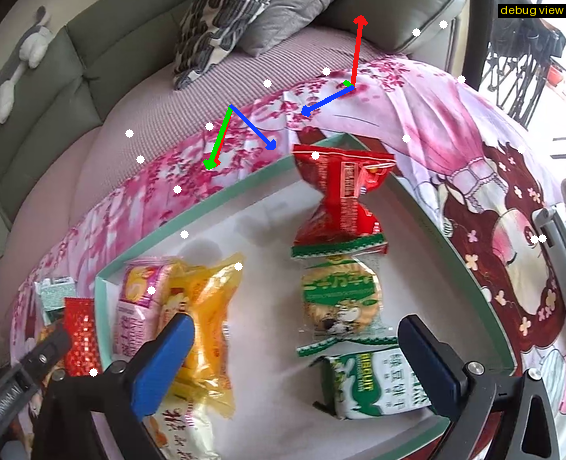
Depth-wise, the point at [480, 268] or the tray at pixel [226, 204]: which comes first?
the point at [480, 268]

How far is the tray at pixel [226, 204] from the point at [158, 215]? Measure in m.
0.100 meters

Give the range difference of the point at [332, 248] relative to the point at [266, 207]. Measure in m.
-0.056 meters

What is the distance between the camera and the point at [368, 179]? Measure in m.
0.150 meters

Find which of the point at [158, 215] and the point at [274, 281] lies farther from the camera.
the point at [158, 215]

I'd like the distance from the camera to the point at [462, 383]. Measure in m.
0.049 meters

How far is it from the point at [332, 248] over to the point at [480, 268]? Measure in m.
0.119 meters

